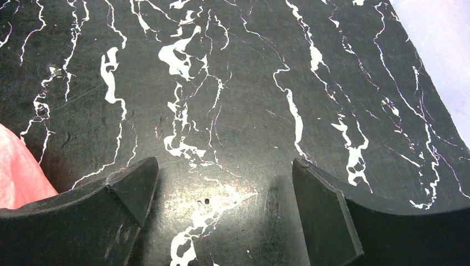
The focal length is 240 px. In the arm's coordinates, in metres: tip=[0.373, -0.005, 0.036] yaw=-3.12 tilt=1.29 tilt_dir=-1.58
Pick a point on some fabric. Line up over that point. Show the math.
Fabric: at (26, 188)
Spot straight below the gripper: (220, 173)
Error right in the image ≈ -0.093 m
Error up in the image ≈ -0.020 m
Image right, in the arm's axes = (cos(yaw), sin(yaw)) = (cos(-3.12), sin(-3.12)) = (-1.000, -0.022)
Image up, in the arm's axes = (-sin(yaw), cos(yaw)) = (0.022, -1.000)
Move = error right * image right + error up * image up = -0.093 * (-1.000, -0.022) + (-0.020) * (0.022, -1.000) = (0.093, 0.022) m
Target = tip + move = (0.373, -0.005) + (0.093, 0.022) = (0.466, 0.017) m
Length of the move = sqrt(0.093^2 + 0.022^2) = 0.096 m
Lined up already (within 0.02 m)? 0.096 >= 0.02, so no
